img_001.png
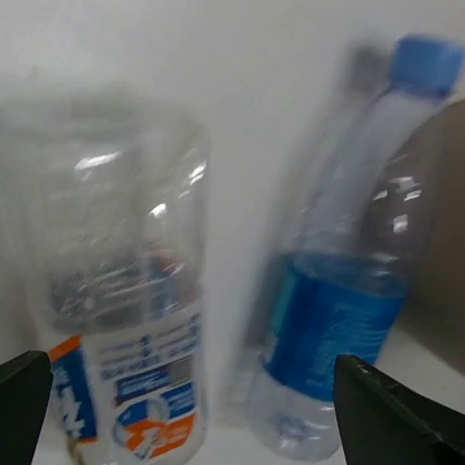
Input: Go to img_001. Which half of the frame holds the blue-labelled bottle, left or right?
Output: Right
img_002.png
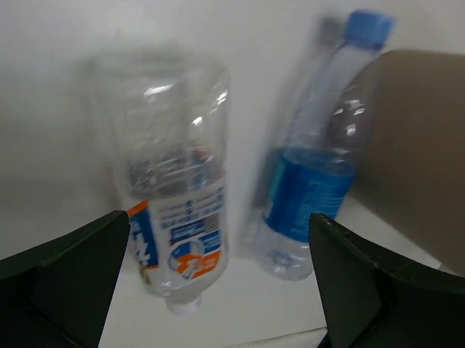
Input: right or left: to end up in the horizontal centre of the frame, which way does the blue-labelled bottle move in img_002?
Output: Left
